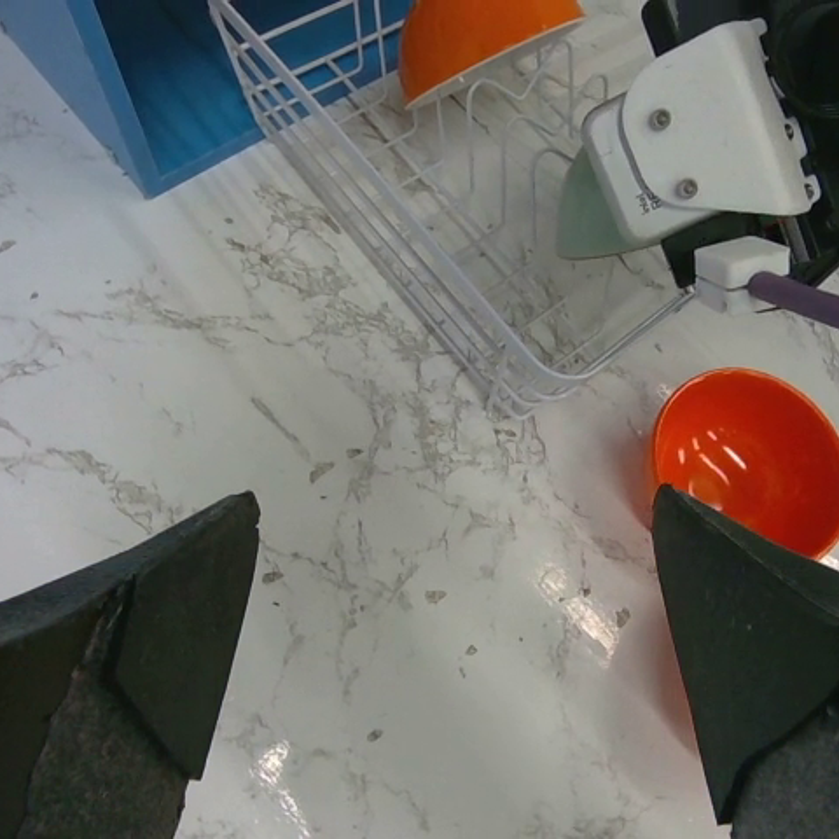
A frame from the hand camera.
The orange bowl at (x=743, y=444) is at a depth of 0.393 metres.
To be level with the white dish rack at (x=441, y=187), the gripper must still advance 0.328 metres.
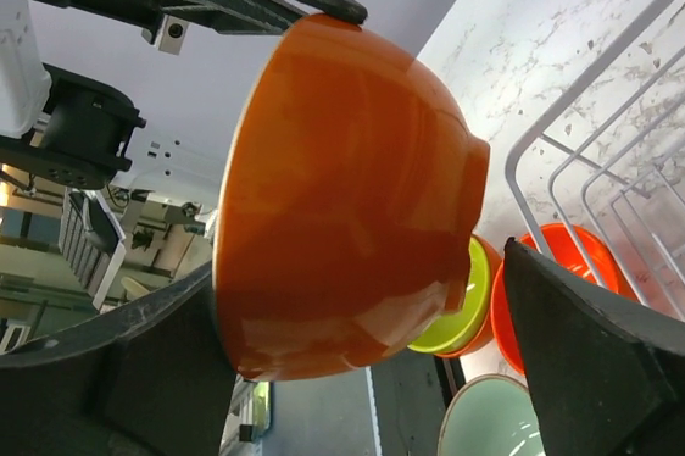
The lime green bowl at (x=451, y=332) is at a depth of 0.407 metres.
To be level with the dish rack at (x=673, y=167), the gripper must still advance 0.151 metres.
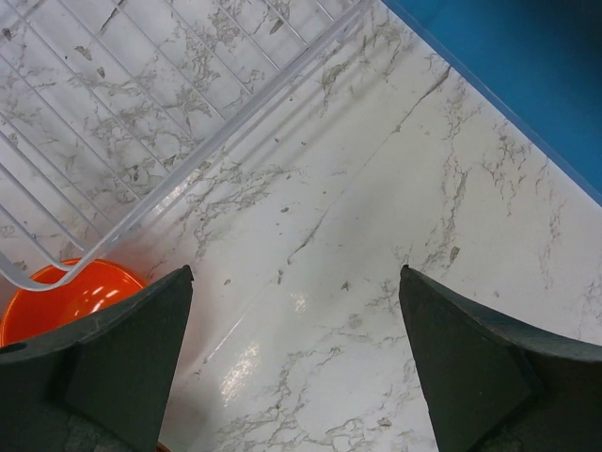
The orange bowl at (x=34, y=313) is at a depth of 0.261 metres.
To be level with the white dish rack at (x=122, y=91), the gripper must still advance 0.203 metres.
